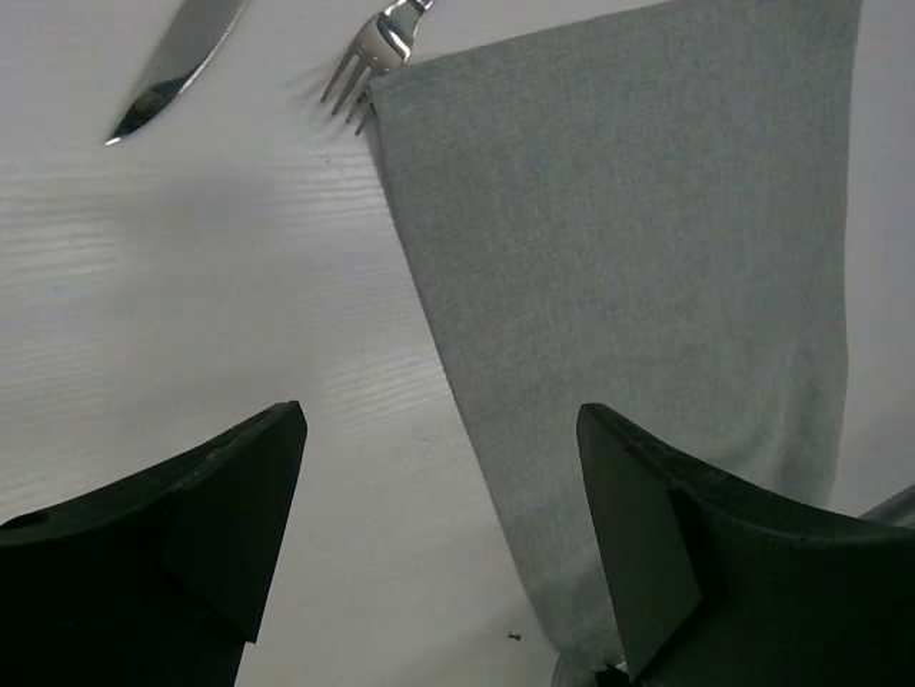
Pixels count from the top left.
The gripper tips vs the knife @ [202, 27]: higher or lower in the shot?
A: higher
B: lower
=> B: lower
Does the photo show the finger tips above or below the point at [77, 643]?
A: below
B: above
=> B: above
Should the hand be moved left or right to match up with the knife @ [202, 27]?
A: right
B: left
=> B: left
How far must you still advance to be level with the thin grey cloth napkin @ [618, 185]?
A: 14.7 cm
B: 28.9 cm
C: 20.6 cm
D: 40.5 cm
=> C: 20.6 cm
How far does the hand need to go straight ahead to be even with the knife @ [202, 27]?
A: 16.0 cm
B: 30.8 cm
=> A: 16.0 cm
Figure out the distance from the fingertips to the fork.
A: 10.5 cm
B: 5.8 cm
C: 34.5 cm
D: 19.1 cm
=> D: 19.1 cm
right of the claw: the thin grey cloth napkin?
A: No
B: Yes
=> B: Yes
